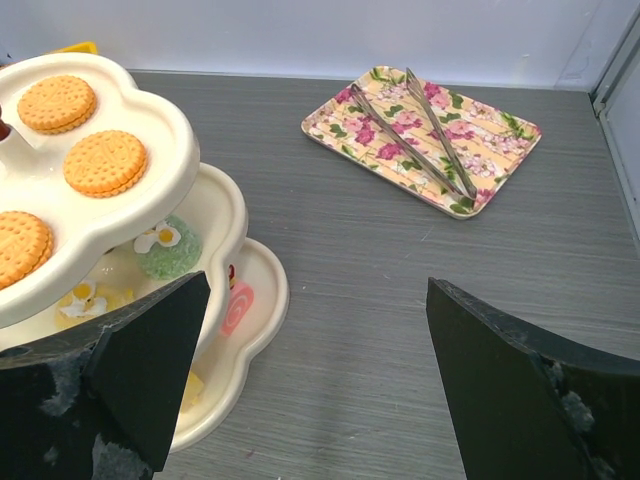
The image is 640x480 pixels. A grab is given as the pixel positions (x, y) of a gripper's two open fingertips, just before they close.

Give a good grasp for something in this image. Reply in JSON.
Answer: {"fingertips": [[394, 149], [412, 140]]}

